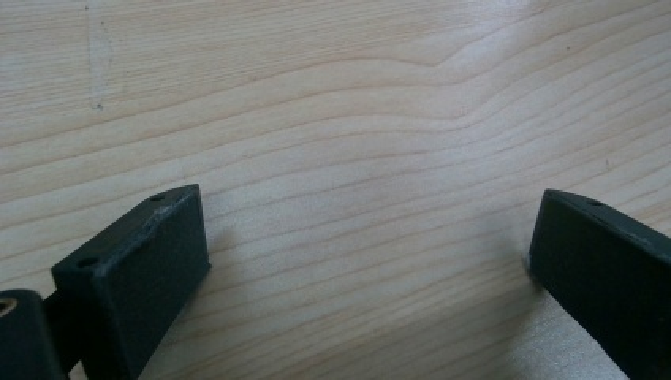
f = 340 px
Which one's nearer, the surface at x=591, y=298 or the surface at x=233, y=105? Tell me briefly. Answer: The nearer one is the surface at x=591, y=298.
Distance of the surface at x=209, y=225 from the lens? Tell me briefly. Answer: Approximately 0.103 metres.
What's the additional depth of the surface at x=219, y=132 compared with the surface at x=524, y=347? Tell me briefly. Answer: Roughly 0.027 metres.
